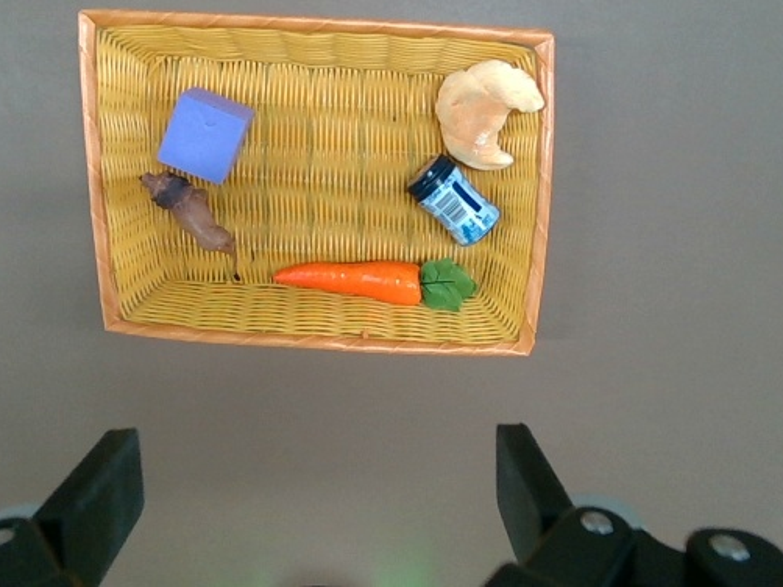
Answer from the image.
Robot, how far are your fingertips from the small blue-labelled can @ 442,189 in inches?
15 inches
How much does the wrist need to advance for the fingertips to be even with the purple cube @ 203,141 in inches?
14 inches
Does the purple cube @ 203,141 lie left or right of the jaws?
Left
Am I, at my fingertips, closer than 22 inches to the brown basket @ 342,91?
Yes
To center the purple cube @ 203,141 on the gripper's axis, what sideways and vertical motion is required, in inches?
5 inches to the left and 3 inches up
